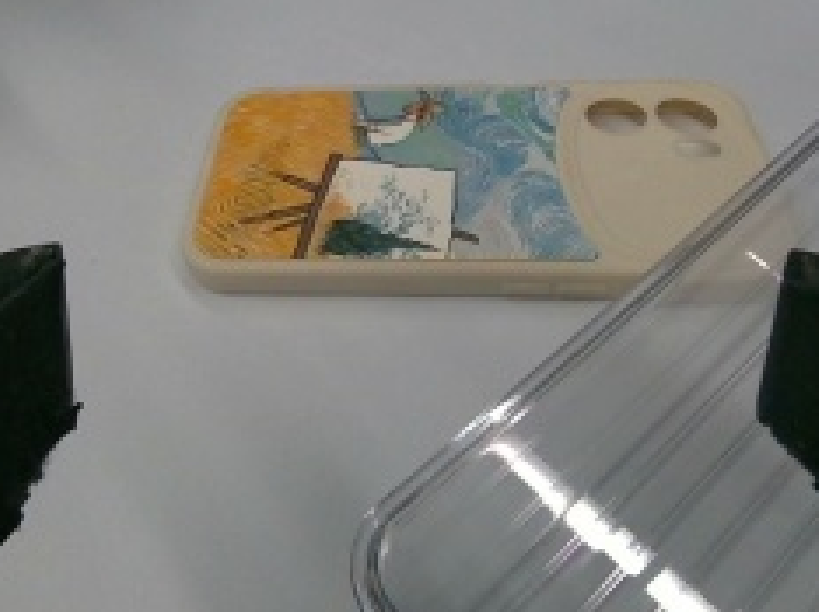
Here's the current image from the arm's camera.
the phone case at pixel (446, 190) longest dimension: 15.3 centimetres.
